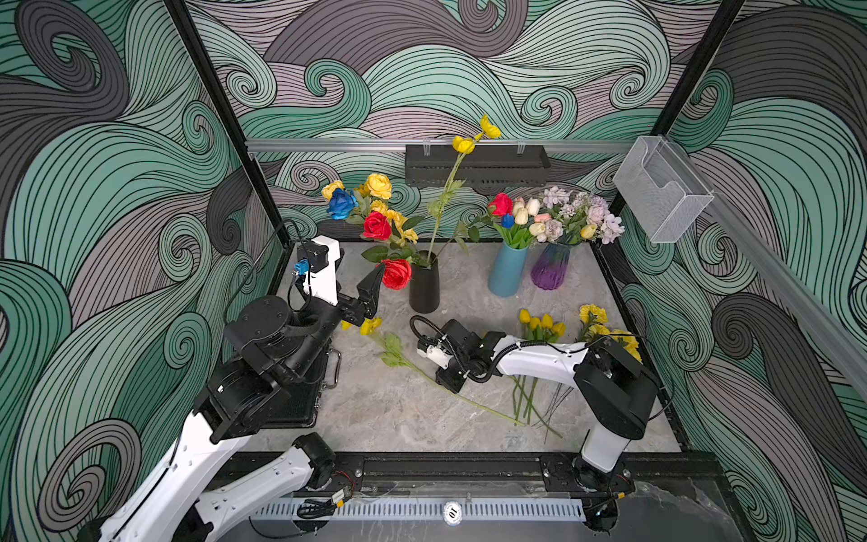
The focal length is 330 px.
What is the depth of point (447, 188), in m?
0.836
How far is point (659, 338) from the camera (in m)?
0.959
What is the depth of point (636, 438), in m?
0.467
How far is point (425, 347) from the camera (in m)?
0.795
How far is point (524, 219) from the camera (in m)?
0.858
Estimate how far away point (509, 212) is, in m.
0.756
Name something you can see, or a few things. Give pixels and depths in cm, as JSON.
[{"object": "black left corner post", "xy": [263, 194], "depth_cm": 108.7}, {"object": "black corner frame post", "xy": [611, 215], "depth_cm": 87.5}, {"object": "pink lilac flower bunch", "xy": [575, 215], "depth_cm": 90.6}]
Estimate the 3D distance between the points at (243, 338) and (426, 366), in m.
0.636
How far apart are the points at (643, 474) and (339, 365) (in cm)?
79.2
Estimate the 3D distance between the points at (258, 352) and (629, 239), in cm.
114.8
